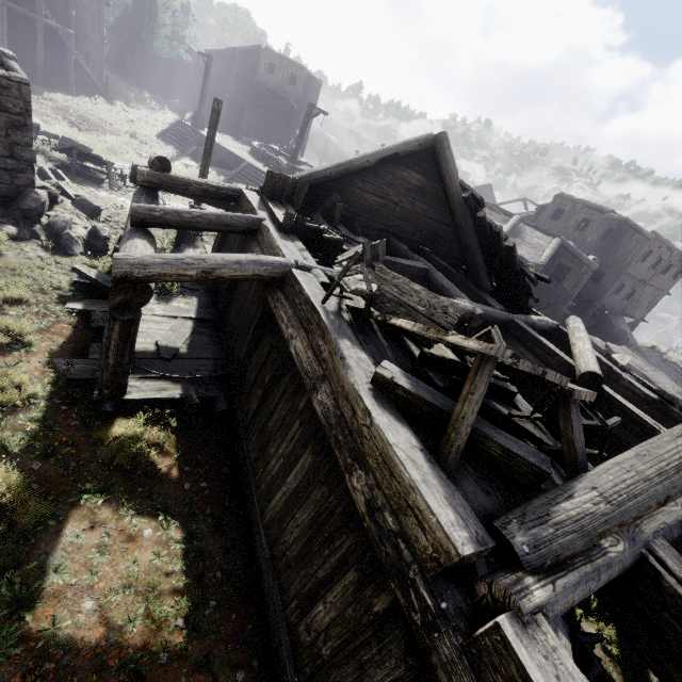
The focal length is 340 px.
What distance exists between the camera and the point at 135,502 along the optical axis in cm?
487

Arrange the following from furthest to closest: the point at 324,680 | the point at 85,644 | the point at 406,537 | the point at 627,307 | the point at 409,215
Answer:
the point at 627,307 > the point at 409,215 > the point at 85,644 > the point at 324,680 > the point at 406,537

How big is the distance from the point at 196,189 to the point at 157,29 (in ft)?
149

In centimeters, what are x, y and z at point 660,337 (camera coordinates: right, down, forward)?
(5771, -67, 6166)

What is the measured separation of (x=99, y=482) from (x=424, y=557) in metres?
4.65

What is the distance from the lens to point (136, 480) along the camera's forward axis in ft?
17.0

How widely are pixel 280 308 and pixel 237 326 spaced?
2362 mm

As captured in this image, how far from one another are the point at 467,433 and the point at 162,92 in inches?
2324

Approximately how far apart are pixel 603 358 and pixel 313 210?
9.18 m

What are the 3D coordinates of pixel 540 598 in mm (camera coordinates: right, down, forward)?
(1364, 1757, 2328)

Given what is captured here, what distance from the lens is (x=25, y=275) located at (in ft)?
24.6

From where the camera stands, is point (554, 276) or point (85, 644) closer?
point (85, 644)

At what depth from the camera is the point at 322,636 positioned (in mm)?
3486

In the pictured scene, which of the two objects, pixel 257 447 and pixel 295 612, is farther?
pixel 257 447

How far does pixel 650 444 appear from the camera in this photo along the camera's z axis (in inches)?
118

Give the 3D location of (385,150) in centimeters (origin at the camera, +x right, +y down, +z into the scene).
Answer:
(123, -529, 948)

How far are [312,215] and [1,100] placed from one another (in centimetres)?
729

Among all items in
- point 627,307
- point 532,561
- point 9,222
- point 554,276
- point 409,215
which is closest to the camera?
point 532,561

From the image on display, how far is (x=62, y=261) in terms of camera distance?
8539mm

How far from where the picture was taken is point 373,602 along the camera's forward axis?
304cm

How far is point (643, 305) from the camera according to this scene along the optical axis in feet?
96.7

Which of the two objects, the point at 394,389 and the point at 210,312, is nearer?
the point at 394,389

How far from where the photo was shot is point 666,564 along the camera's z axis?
330 cm
